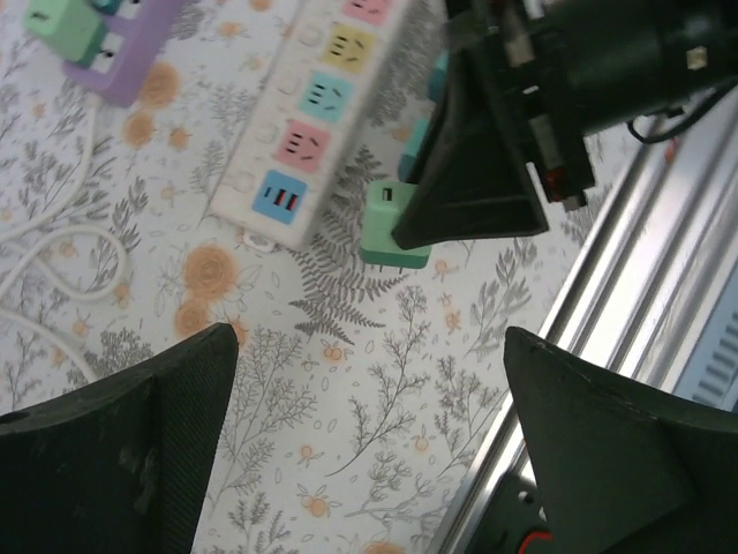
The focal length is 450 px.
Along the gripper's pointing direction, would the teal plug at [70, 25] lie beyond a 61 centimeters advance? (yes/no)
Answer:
No.
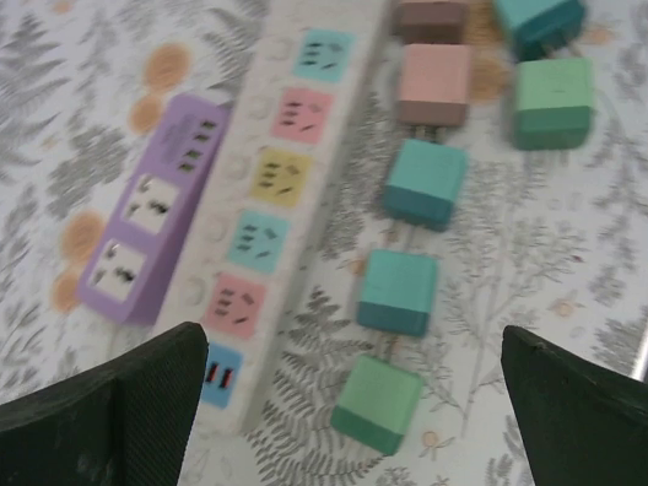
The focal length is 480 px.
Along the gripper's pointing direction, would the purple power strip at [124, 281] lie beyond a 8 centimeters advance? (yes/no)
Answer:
Yes.
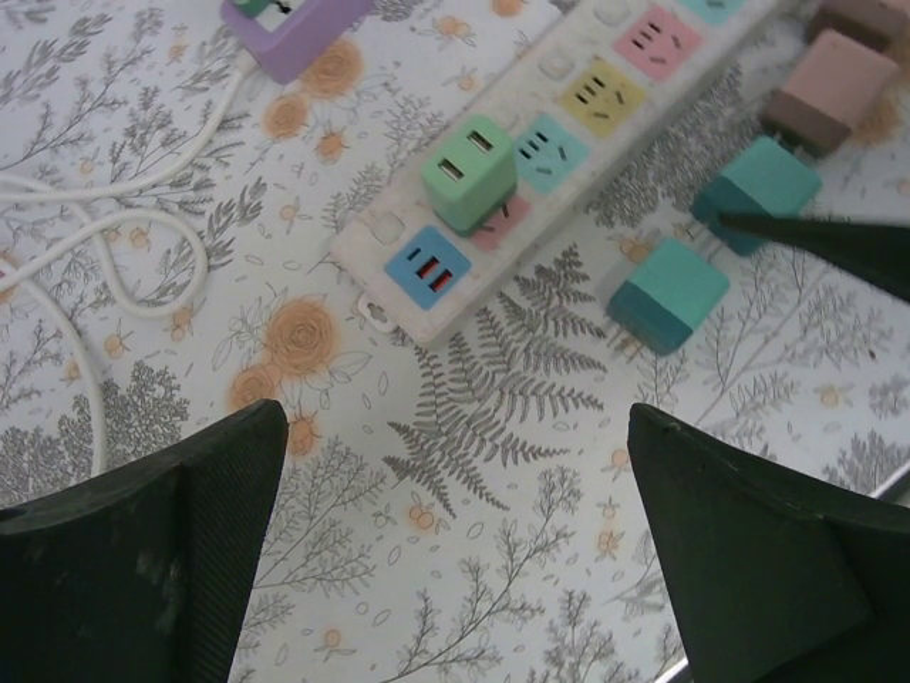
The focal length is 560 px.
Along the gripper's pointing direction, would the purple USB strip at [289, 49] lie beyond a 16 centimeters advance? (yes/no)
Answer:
Yes.
